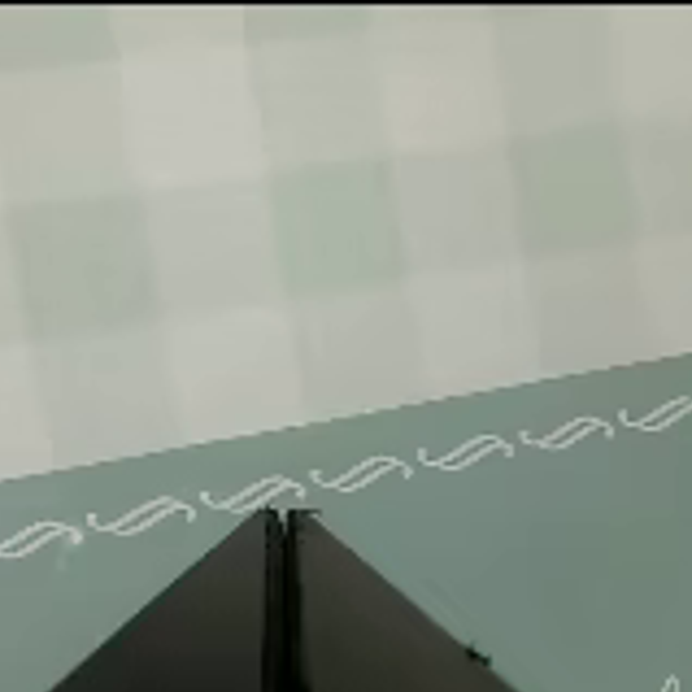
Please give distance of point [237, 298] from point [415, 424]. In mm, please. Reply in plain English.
Straight line: 68 millimeters.
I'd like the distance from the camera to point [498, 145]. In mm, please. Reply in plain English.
Maybe 332 millimeters.
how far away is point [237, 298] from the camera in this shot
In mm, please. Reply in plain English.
315 millimeters, roughly.
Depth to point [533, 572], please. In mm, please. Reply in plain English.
337 millimeters.
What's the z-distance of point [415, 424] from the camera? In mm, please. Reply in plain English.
I'd estimate 328 millimeters.
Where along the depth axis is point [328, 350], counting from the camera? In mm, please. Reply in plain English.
It's roughly 322 millimeters from the lens.
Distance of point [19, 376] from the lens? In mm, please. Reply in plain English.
Estimated at 302 millimeters.
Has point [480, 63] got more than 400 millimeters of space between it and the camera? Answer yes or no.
No.
